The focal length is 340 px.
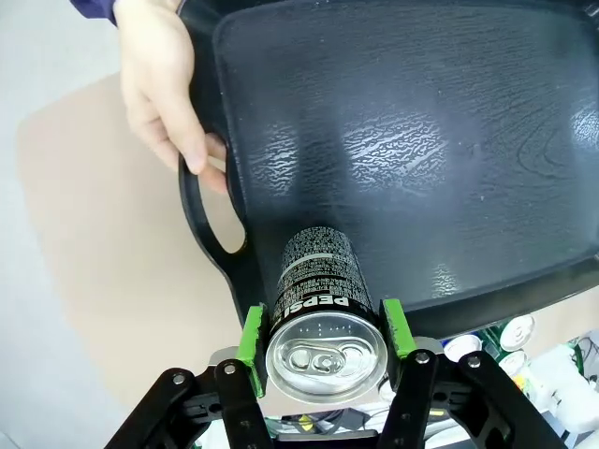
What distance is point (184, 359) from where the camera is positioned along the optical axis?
51.5 cm

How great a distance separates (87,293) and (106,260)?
8.2 centimetres

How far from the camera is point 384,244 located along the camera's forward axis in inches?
10.88

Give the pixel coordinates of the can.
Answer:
[318,293]

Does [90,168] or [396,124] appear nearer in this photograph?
[396,124]

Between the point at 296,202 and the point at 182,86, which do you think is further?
the point at 296,202

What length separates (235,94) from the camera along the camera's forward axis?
23.4cm

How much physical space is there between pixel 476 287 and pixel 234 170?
0.803 ft

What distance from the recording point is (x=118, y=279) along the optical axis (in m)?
0.465

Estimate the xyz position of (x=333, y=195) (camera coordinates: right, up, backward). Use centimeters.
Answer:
(2.2, 3.5, -26.2)

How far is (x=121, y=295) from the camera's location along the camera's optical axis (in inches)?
18.69

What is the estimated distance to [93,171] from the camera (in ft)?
1.342

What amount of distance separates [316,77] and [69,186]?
40.5 centimetres

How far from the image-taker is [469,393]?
9.6 cm

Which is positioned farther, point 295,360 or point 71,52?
point 71,52

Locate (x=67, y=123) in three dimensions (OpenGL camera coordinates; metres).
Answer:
(-0.343, 0.169, -0.383)

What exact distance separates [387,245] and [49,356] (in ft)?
2.215

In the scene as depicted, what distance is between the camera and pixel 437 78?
0.233 m
